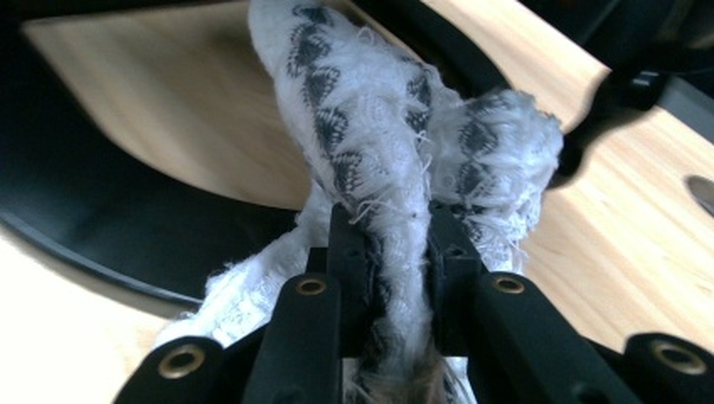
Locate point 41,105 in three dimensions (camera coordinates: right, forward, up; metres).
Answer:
(-0.116, 0.133, 0.035)

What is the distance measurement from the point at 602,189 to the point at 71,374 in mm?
249

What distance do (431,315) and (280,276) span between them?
0.038m

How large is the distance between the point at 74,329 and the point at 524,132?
0.131m

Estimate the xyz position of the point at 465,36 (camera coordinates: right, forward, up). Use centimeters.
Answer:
(7.8, 26.0, 11.8)

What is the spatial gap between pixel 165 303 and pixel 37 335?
0.038 metres

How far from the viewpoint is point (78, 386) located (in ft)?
0.290

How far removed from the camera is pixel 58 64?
0.147 m

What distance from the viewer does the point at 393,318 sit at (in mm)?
78

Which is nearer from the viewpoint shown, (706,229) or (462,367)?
(462,367)

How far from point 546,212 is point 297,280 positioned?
0.155 m

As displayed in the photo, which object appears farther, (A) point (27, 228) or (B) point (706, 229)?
(B) point (706, 229)

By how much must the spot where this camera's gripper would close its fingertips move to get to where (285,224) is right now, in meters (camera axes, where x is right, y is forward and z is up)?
(-0.031, 0.001, -0.001)

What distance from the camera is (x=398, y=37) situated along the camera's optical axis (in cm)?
25.2

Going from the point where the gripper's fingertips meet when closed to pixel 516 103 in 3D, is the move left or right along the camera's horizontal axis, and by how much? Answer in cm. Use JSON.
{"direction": "right", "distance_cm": 3.5}

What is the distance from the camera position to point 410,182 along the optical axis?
8.5 cm

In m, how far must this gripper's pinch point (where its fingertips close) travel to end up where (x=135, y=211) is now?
0.081

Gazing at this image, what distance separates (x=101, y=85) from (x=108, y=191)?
5.6 cm

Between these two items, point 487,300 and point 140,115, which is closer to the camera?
point 487,300

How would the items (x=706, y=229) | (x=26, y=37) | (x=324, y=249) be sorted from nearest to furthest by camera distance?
(x=324, y=249), (x=26, y=37), (x=706, y=229)

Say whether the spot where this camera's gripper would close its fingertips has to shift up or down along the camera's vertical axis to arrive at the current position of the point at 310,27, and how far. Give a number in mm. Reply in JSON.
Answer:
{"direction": "up", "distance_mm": 52}

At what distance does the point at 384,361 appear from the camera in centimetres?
7.8

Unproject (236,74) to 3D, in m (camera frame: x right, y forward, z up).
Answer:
(-0.058, 0.176, 0.061)

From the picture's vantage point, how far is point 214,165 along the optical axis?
0.140 meters

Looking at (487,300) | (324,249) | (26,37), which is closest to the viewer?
(487,300)

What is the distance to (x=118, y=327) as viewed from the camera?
3.88 inches

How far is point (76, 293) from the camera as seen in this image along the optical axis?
0.100 metres
